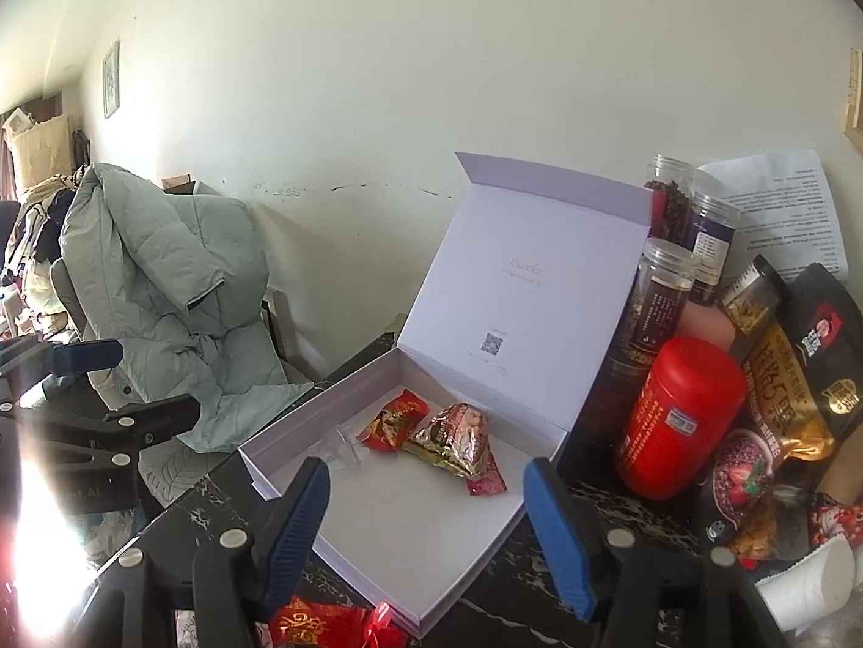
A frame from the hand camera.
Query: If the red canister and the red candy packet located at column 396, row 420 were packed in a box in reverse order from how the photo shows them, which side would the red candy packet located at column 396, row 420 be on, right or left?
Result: right
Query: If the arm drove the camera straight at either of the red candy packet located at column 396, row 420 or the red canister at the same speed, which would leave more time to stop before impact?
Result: the red candy packet
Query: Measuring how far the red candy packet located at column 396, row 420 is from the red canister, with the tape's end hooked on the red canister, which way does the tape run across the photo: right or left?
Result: left
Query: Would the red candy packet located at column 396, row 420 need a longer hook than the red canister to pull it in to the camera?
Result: yes
